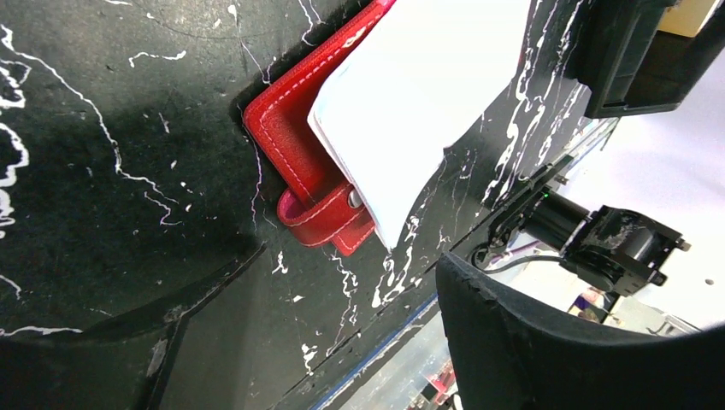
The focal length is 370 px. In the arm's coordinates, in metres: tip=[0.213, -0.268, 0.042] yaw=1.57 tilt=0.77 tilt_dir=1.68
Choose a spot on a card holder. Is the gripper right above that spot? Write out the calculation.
Card holder: at (326, 217)
Where the gripper would land: (335, 240)
Error right in the picture ≈ -0.001 m
Error up in the picture ≈ 0.013 m
Picture right, in the arm's axes = (cos(yaw), sin(yaw)) = (cos(1.57), sin(1.57)) = (0.001, 1.000)
Picture up, in the arm's axes = (-sin(yaw), cos(yaw)) = (-1.000, 0.001)
Move = error right · picture right + error up · picture up = -0.001 · (0.001, 1.000) + 0.013 · (-1.000, 0.001) = (-0.013, -0.001) m
New position = tip + move = (0.213, -0.268) + (-0.013, -0.001) = (0.200, -0.269) m
Distance to move = √((-0.013)² + (-0.001)²) = 0.013 m
Lined up (within 0.02 m)? 0.013 < 0.02, so yes
